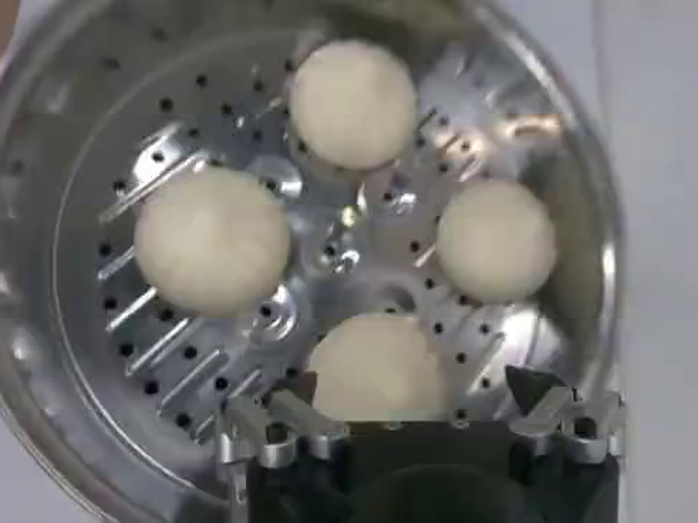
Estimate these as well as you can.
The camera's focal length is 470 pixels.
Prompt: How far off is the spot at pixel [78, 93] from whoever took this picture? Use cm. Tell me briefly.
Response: 23.5 cm from the camera.

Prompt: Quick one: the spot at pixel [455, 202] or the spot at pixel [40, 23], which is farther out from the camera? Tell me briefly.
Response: The spot at pixel [455, 202], I'd say.

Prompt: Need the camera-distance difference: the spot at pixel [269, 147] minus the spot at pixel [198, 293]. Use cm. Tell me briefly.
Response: Close to 6.1 cm.

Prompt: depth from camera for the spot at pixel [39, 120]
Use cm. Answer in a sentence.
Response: I'd say 21.2 cm.

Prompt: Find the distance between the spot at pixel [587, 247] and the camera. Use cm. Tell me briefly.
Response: 25.0 cm or so.

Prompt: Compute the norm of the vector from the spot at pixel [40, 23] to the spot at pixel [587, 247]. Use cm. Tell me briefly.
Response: About 27.7 cm.

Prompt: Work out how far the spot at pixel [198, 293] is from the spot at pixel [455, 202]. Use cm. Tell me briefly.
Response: Estimated: 15.6 cm.

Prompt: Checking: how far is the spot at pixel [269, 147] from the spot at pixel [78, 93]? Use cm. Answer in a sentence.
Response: It comes to 9.6 cm.

